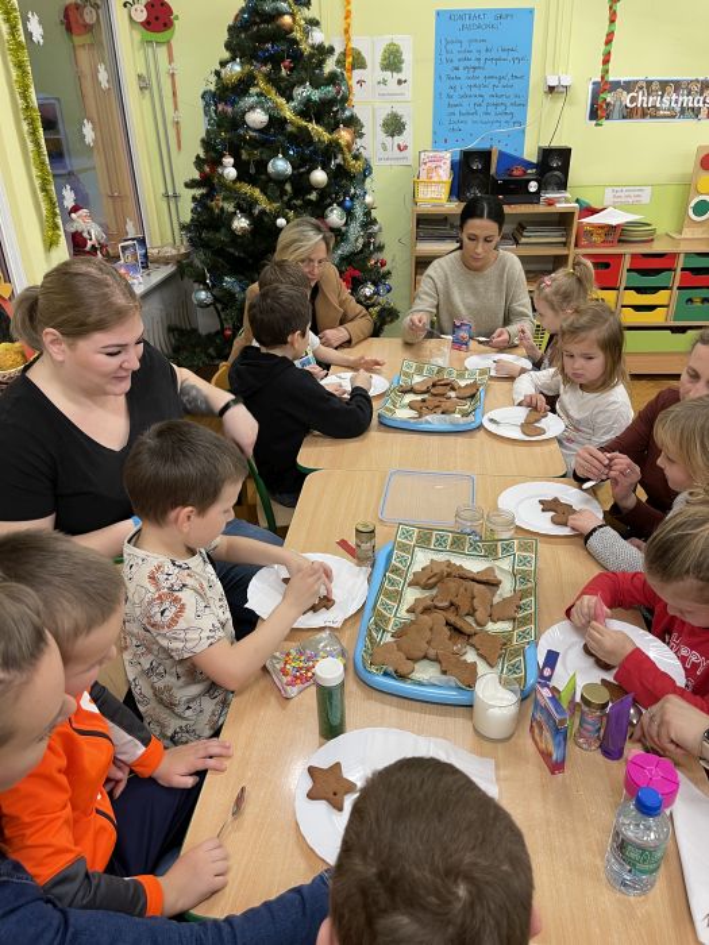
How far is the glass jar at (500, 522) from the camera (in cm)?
180.7
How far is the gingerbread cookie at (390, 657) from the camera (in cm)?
137.2
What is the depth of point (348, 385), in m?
2.842
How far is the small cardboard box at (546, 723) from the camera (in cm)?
117.2
